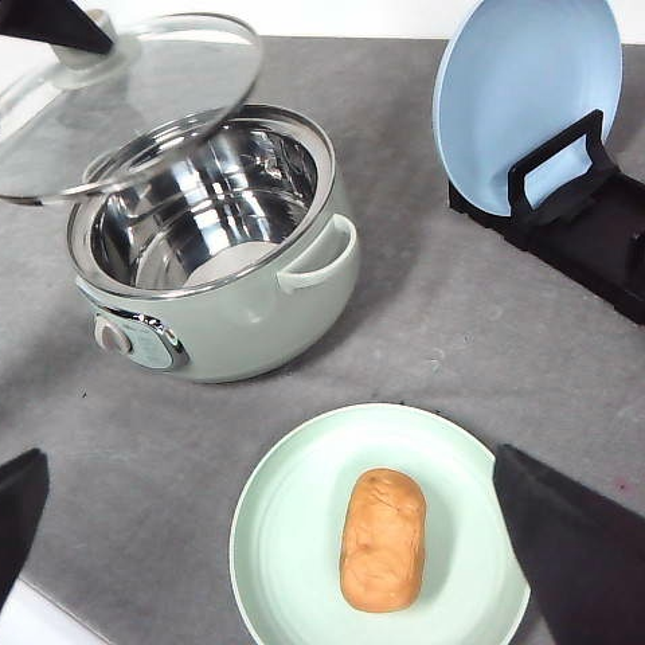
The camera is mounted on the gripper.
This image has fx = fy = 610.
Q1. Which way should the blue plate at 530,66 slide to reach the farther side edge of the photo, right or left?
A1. Left

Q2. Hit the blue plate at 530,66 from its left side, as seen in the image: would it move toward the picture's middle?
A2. No

